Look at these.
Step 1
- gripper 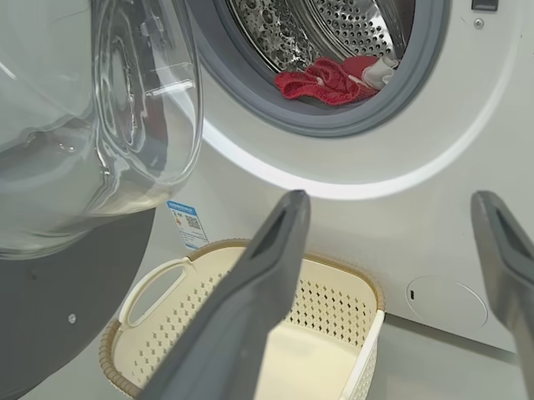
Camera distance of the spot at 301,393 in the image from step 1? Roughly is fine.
51 centimeters

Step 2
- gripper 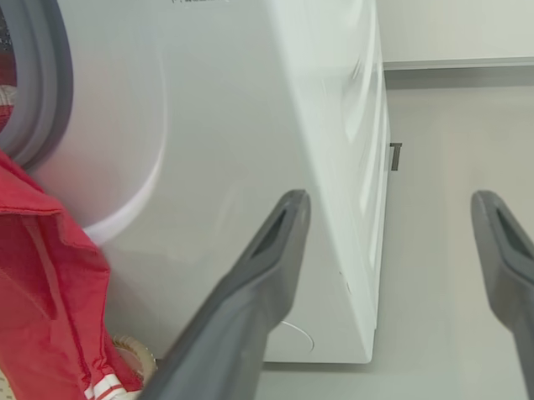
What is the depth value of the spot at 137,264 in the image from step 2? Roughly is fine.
37 centimeters

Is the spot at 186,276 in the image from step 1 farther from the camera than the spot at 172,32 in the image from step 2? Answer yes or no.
Yes

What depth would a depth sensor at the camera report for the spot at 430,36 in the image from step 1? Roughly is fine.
32 centimeters

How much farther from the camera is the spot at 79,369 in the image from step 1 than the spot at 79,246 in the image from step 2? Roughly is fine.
28 centimeters

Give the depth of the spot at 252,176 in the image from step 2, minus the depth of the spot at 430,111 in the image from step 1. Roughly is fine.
-9 centimeters

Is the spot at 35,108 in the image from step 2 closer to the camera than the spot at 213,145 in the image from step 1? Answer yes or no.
Yes

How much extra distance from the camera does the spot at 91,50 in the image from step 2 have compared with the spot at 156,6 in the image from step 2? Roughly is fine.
5 centimeters

